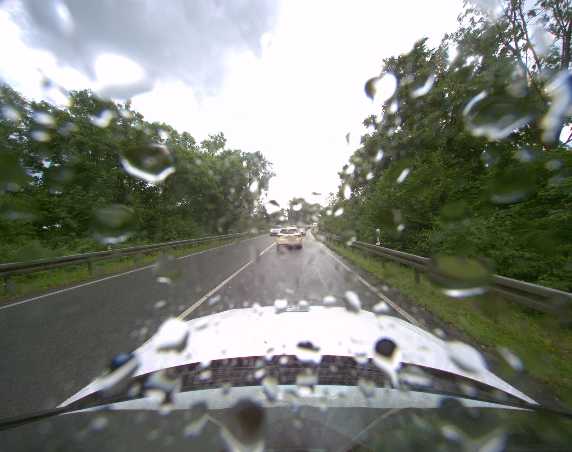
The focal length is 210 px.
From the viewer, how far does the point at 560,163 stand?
17.2ft

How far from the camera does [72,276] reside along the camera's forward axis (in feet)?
21.1

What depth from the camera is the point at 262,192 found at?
2872 inches

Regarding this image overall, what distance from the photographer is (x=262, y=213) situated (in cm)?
7104

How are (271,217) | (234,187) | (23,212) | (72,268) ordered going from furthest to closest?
(271,217), (234,187), (23,212), (72,268)

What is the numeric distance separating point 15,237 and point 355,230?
17302 mm

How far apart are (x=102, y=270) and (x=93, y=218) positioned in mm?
5051

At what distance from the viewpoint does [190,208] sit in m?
22.1

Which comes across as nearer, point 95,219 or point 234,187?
point 95,219

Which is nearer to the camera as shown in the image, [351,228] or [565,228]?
[565,228]

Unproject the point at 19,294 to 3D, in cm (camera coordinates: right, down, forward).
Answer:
(-619, 159, 490)

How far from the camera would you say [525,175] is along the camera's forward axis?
6249mm

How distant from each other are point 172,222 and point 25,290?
1198 centimetres

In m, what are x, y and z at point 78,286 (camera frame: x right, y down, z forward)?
(-5.59, 1.61, 5.66)

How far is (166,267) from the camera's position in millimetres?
8216

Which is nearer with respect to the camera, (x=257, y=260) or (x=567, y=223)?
(x=567, y=223)

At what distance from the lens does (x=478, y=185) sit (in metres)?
8.42

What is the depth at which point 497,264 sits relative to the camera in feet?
18.7

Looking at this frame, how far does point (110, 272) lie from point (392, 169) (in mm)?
11256

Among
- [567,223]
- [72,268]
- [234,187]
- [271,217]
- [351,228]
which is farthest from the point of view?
[271,217]

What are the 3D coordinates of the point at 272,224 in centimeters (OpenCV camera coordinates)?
(-573, -7, 6922)

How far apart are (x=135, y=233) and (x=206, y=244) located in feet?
17.2

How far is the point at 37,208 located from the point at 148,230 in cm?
524
